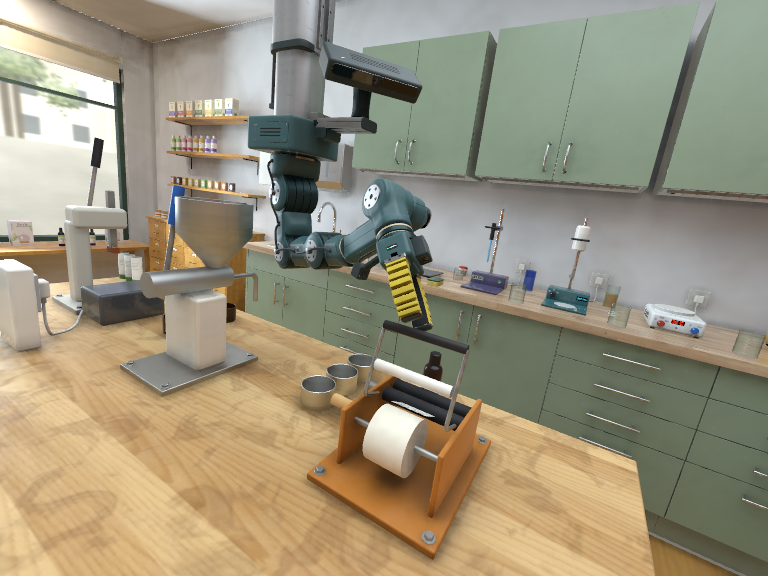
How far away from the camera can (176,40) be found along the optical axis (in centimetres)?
364.0

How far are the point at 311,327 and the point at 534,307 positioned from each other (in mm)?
1433

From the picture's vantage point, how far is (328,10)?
84.4 centimetres

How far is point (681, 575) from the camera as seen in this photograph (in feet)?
4.65

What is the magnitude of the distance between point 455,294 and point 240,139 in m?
2.75

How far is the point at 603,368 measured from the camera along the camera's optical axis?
1542 mm

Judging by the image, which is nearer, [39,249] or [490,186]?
[490,186]

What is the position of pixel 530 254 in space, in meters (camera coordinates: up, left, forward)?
(0.207, -0.905, 2.170)

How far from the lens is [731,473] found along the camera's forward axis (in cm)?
136.5

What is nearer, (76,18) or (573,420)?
(573,420)

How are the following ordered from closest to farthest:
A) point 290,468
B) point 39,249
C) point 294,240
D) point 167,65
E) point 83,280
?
1. point 290,468
2. point 294,240
3. point 83,280
4. point 39,249
5. point 167,65

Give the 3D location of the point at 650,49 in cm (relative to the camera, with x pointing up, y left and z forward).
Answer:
(102.1, -114.1, 150.3)

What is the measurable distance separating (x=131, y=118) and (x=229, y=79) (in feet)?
4.63

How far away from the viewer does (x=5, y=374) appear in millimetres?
663

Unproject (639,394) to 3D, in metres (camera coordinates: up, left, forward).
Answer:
(-0.451, -1.081, 1.485)

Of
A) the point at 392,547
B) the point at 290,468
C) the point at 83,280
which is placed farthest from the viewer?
the point at 83,280

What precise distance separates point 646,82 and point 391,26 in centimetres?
168.3

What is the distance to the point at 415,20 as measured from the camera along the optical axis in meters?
2.33

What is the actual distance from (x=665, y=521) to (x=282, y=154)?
7.034ft

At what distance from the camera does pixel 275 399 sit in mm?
689

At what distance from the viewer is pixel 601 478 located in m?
0.58

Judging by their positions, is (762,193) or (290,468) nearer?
(290,468)

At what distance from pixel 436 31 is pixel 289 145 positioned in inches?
79.99
